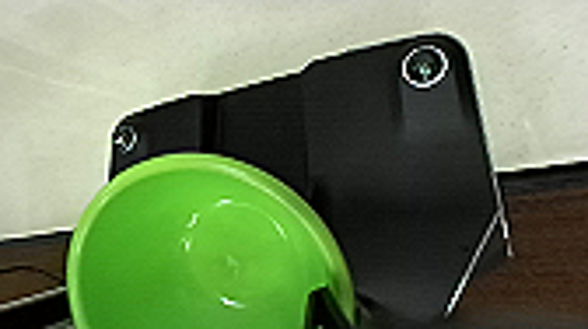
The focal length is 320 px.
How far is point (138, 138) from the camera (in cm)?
61.5
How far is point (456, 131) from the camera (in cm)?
39.0
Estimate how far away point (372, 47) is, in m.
0.44
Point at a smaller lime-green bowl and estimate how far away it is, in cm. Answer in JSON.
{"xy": [211, 253], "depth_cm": 17.2}
